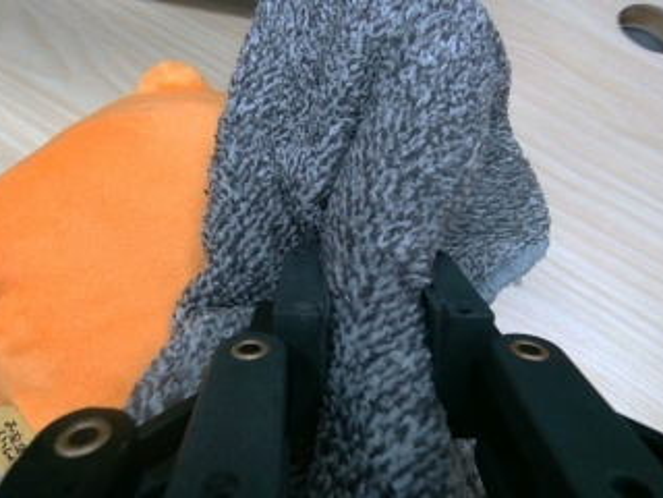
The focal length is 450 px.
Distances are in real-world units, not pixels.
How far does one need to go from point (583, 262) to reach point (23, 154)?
0.285 metres

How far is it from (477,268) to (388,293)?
53 millimetres

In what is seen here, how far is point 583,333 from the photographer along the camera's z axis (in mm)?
205

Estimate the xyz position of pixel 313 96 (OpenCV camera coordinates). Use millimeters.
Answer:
(-4, -32, 94)

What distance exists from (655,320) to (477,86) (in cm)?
18.5

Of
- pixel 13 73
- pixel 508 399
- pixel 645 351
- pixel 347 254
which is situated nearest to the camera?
pixel 508 399

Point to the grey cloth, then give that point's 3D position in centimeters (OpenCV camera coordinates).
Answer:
[384,133], at (1.0, -2.2, 8.5)

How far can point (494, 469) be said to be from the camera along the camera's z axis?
2.61 inches

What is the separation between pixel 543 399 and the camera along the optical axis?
0.193ft

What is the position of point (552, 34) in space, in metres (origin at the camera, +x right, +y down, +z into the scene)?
(0.145, -0.141, 0.295)

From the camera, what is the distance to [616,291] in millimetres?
215

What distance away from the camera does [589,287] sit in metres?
0.215

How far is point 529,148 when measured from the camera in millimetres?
251

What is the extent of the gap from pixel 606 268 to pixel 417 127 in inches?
7.20

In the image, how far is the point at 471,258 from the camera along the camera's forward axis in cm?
12.2

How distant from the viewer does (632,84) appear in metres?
0.280

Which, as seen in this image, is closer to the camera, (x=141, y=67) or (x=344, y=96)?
(x=344, y=96)

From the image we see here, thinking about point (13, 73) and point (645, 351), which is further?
point (13, 73)
